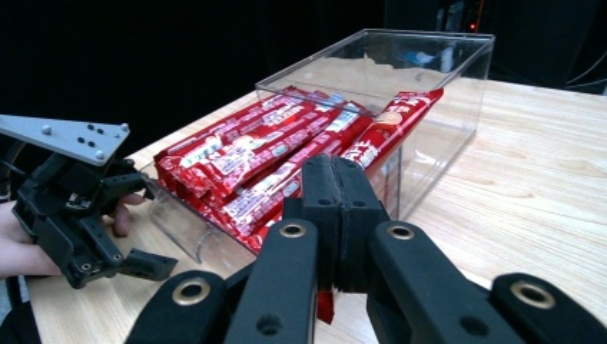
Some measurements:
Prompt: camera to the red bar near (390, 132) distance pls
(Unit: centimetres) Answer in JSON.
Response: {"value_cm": 16.4}

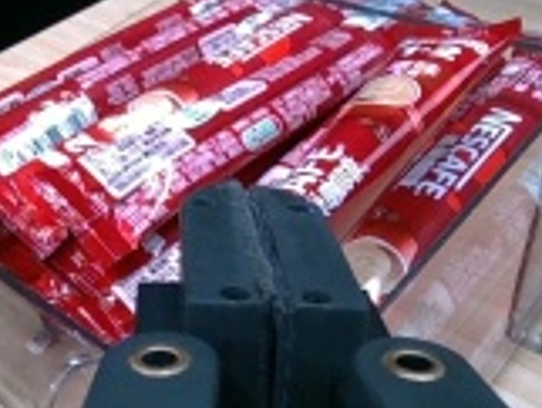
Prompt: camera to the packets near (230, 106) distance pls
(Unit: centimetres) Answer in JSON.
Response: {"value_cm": 18.3}

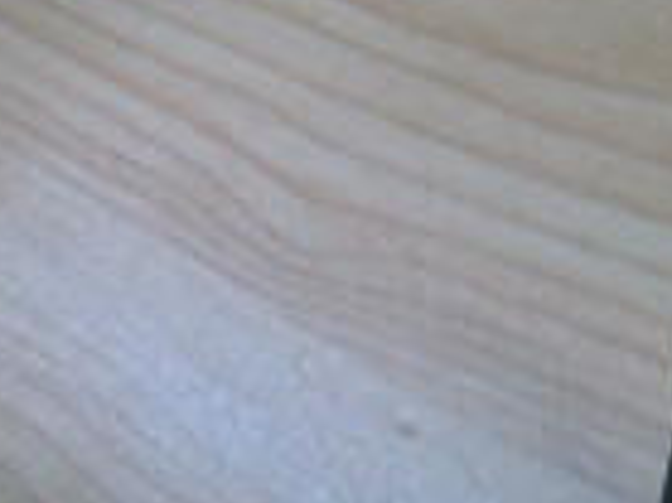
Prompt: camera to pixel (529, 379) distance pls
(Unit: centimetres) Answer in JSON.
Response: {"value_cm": 13.8}

